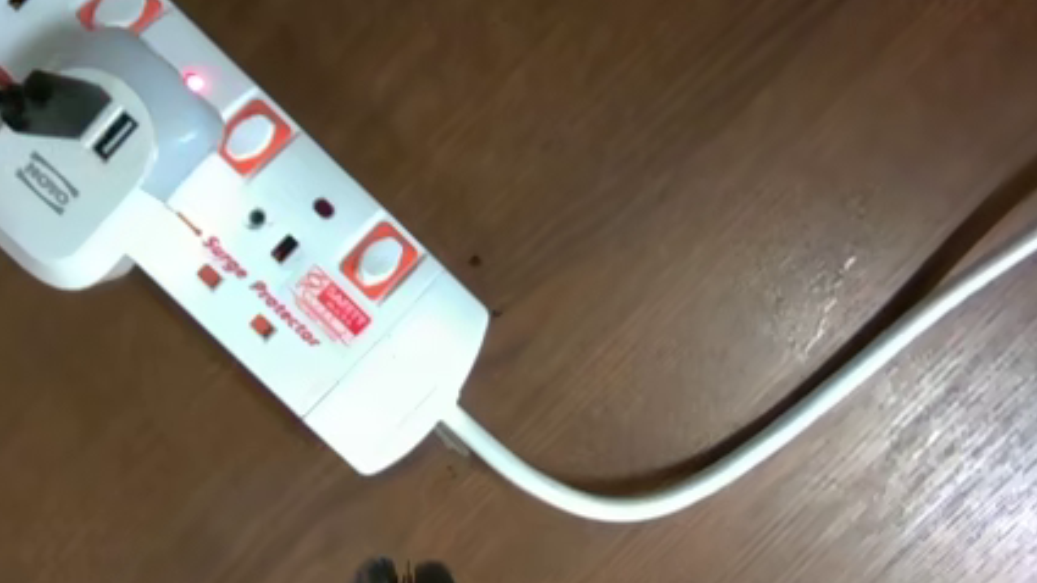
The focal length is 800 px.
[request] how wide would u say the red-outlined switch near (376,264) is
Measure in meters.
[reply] 0.021 m
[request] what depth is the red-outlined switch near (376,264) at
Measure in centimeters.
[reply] 24.6 cm
